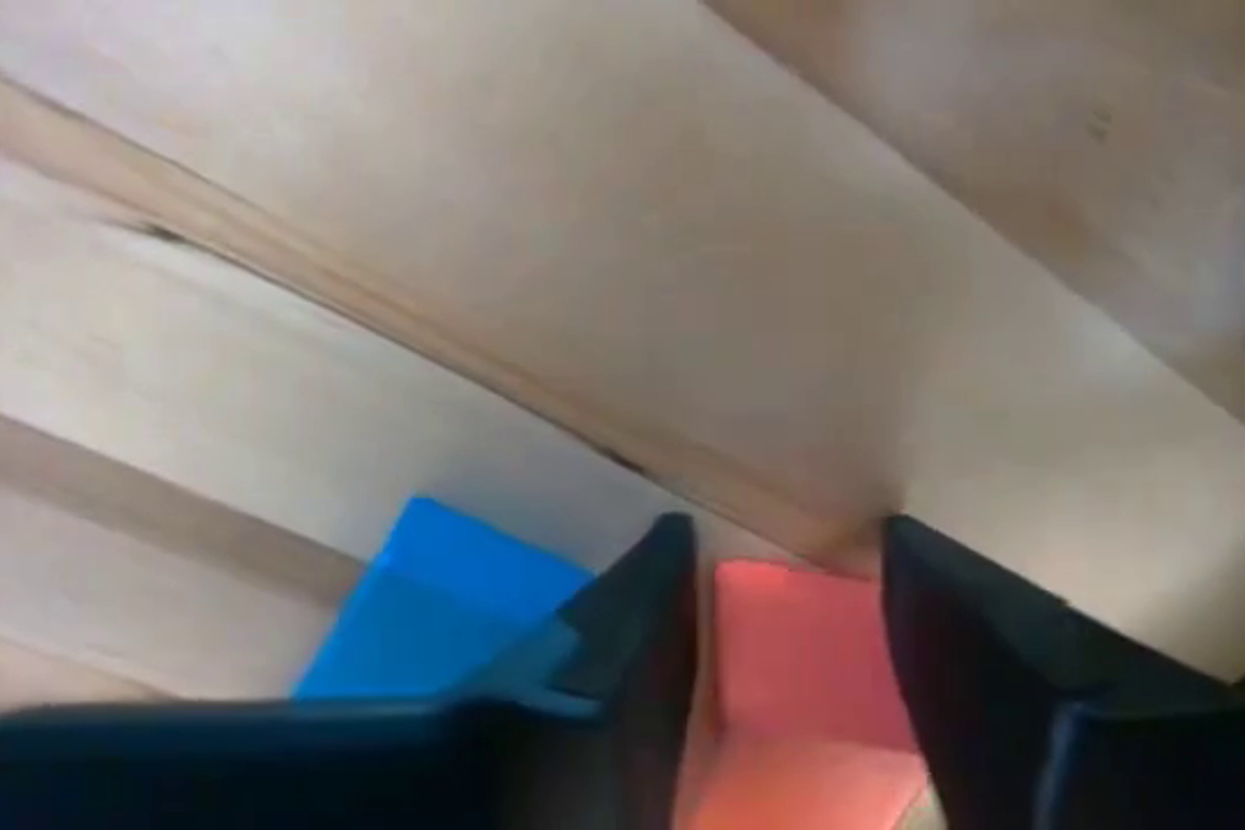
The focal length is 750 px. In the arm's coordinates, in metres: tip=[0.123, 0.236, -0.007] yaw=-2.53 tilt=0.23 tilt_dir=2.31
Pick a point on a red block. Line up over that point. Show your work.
Red block: pixel (796, 658)
Where the gripper would land: (799, 530)
Gap right in the image ≈ -0.002 m
Gap up in the image ≈ -0.011 m
Image right, in the arm's axes = (cos(yaw), sin(yaw)) = (cos(-2.53), sin(-2.53)) = (-0.819, -0.574)
Image up, in the arm's axes = (-sin(yaw), cos(yaw)) = (0.574, -0.819)
Move = gap right · image right + gap up · image up = -0.002 · (-0.819, -0.574) + (-0.011) · (0.574, -0.819) = (-0.005, 0.010) m
New position = tip + move = (0.123, 0.236) + (-0.005, 0.010) = (0.118, 0.246) m
Distance to move = √((-0.005)² + 0.010²) = 0.011 m
Lined up already (within 0.02 m)? 0.011 < 0.02, so yes
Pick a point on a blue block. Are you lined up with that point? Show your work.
Blue block: pixel (427, 609)
Where the gripper would land: (799, 530)
Gap right in the image ≈ -0.052 m
Gap up in the image ≈ -0.003 m
Image right, in the arm's axes = (cos(yaw), sin(yaw)) = (cos(-2.53), sin(-2.53)) = (-0.819, -0.574)
Image up, in the arm's axes = (-sin(yaw), cos(yaw)) = (0.574, -0.819)
Move = gap right · image right + gap up · image up = -0.052 · (-0.819, -0.574) + (-0.003) · (0.574, -0.819) = (0.041, 0.032) m
New position = tip + move = (0.123, 0.236) + (0.041, 0.032) = (0.164, 0.268) m
Distance to move = √(0.041² + 0.032²) = 0.052 m
Lined up (within 0.02 m)? 0.052 ≥ 0.02, so no
